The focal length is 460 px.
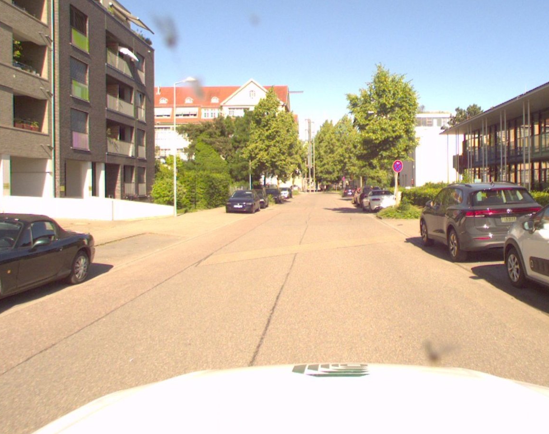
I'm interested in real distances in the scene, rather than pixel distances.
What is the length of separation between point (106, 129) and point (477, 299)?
31854mm

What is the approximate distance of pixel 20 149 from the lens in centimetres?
2356

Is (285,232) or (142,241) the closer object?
(142,241)

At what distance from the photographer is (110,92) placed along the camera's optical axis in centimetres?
3319

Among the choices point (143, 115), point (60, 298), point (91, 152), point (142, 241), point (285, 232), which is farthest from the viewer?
point (143, 115)

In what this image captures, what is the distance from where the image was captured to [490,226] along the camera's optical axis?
28.4 ft

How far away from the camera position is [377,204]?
26999 mm

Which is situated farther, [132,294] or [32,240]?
[32,240]

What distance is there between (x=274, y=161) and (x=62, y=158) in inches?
683

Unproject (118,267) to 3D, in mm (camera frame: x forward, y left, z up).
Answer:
(10126, 3168, -1012)

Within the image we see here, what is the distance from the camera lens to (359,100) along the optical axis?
2370 cm

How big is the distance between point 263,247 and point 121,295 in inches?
216

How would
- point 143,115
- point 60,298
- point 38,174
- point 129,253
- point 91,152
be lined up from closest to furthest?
1. point 60,298
2. point 129,253
3. point 38,174
4. point 91,152
5. point 143,115

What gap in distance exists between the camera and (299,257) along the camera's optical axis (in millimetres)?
10571

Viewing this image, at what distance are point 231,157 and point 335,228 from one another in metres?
38.5

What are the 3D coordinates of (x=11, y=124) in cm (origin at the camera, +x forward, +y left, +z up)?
(2306, 1221, 437)

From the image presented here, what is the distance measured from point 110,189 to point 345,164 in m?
51.2

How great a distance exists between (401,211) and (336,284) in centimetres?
1552

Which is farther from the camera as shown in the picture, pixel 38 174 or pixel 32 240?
pixel 38 174

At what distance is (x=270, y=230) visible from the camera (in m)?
17.8

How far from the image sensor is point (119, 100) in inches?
1320

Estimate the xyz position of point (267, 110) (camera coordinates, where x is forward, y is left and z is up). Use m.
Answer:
(40.19, 0.38, 9.21)

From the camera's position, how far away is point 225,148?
55.2m
